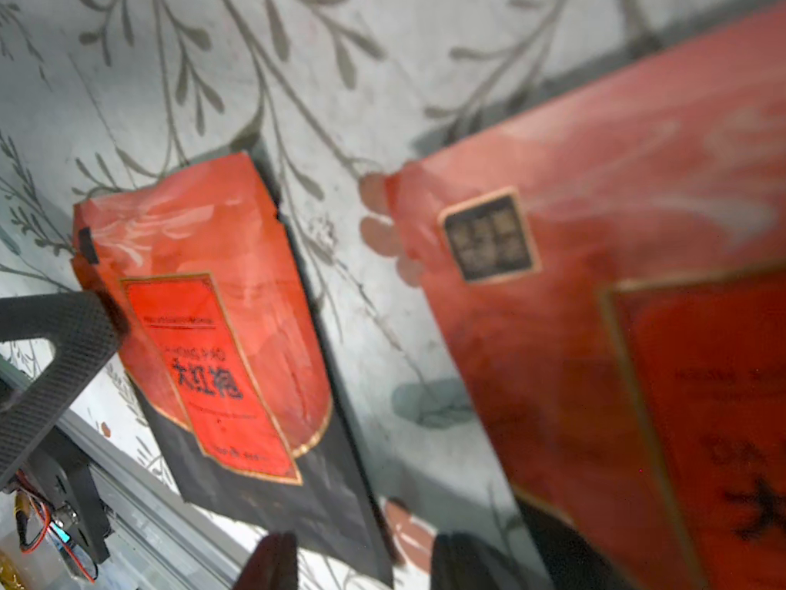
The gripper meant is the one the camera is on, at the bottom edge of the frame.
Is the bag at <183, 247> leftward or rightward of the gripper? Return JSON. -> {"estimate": "left"}
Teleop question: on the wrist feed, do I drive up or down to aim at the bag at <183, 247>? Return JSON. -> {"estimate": "up"}
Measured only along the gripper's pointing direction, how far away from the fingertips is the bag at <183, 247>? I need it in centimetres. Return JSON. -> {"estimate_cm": 3.2}
